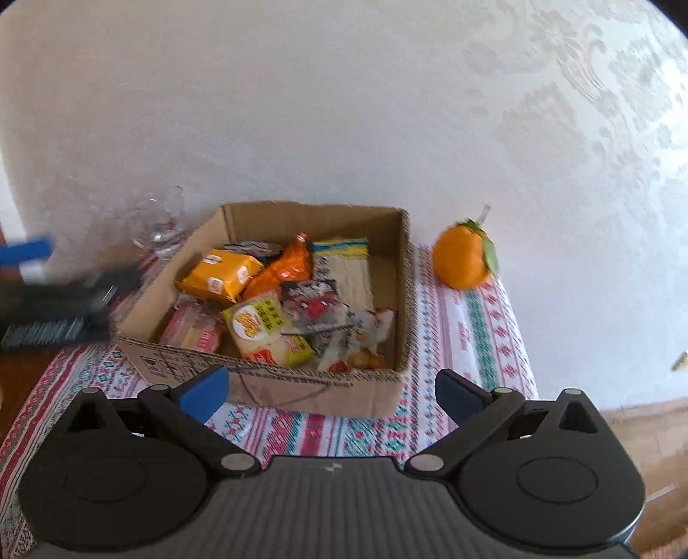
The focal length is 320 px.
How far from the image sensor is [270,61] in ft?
1.05

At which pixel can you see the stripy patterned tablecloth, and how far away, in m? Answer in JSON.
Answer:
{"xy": [464, 343], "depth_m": 0.318}

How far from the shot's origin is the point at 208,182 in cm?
44.4

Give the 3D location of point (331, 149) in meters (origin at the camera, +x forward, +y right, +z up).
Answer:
(0.391, -0.002, 0.190)

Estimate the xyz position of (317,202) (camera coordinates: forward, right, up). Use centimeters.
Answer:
(44.2, -2.2, 13.0)

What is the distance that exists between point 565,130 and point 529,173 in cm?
8.8

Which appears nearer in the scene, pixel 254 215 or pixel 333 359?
pixel 333 359

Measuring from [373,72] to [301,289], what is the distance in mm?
275

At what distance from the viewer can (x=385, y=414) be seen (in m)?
0.24

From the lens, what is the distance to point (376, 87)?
0.33 m

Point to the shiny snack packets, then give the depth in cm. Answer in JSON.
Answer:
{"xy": [274, 302], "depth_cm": 29.8}

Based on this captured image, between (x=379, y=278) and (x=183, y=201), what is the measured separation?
0.34 metres

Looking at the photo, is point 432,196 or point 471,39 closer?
point 471,39

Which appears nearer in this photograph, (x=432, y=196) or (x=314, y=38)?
(x=314, y=38)

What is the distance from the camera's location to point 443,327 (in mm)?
337

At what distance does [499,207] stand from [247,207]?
1.151 feet

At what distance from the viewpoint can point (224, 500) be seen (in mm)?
44

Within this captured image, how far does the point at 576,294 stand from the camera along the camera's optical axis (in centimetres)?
45.8

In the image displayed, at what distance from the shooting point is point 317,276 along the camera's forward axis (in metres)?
0.36

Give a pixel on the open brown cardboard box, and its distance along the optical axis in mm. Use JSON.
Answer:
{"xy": [274, 378], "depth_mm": 217}
